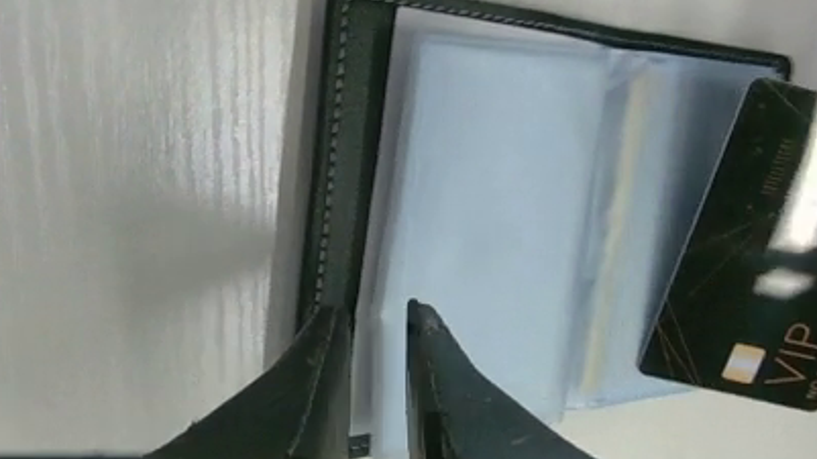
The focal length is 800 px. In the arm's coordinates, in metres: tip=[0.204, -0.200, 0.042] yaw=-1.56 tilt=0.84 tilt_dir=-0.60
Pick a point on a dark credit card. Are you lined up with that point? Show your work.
Dark credit card: at (760, 317)
Where the gripper would land, going straight down: (307, 286)
Gap right in the image ≈ 0.125 m
Gap up in the image ≈ -0.022 m
Image right, in the arm's axes = (cos(yaw), sin(yaw)) = (cos(-1.56), sin(-1.56)) = (0.011, -1.000)
Image up, in the arm's axes = (-sin(yaw), cos(yaw)) = (1.000, 0.011)
Move = gap right × image right + gap up × image up = 0.125 × (0.011, -1.000) + (-0.022) × (1.000, 0.011) = (-0.021, -0.125) m
New position = tip + move = (0.204, -0.200) + (-0.021, -0.125) = (0.183, -0.325) m
Length of the move = √((-0.021)² + (-0.125)²) = 0.127 m
Lined up (within 0.02 m)? 0.127 ≥ 0.02, so no
